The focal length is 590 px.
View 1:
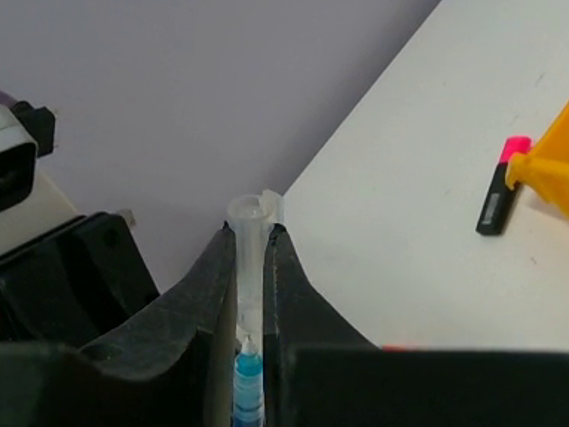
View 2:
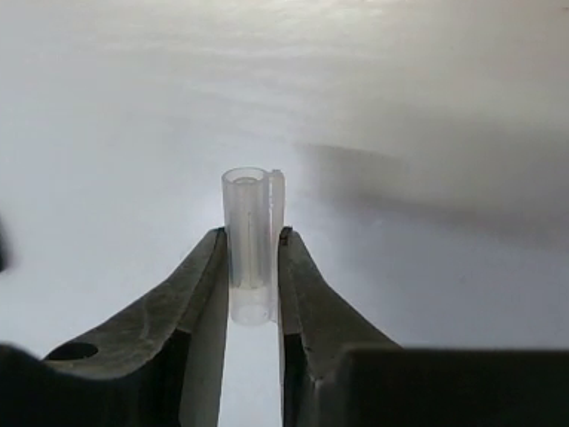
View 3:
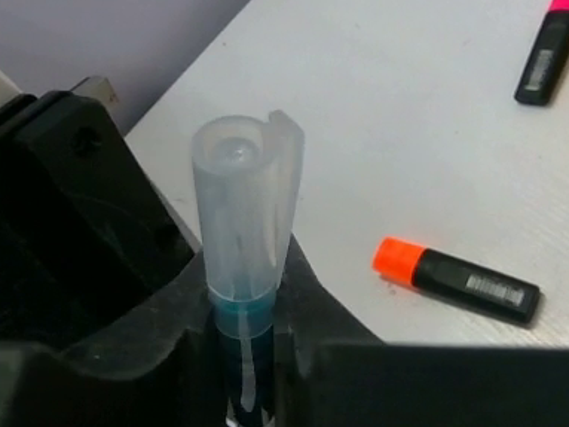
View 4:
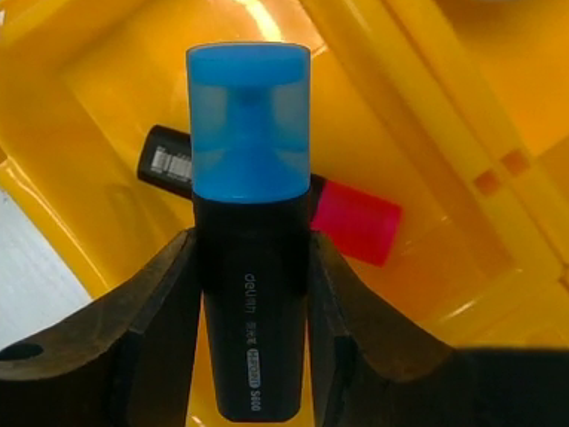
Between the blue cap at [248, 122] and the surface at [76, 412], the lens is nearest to the surface at [76, 412].
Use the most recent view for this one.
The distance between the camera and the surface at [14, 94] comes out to 0.186 m.
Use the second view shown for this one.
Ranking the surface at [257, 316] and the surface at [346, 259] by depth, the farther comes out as the surface at [346, 259].
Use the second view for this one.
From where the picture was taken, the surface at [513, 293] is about 0.176 m away.
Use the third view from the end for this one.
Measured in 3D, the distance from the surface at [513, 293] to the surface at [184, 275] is 0.109 m.
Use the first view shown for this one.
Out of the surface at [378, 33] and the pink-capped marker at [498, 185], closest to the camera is the pink-capped marker at [498, 185].
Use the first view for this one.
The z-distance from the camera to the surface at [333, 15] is 0.873 m.
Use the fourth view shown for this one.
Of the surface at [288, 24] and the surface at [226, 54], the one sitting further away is the surface at [288, 24].
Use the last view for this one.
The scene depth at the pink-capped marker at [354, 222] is 0.226 m.
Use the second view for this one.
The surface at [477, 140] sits 0.164 m from the camera.
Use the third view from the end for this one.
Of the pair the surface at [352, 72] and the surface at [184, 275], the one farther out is the surface at [352, 72].
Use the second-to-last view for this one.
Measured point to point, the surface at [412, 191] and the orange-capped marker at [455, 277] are 0.084 m apart.
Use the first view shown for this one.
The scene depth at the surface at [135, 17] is 0.756 m.
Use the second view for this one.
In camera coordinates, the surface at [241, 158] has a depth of 0.185 m.
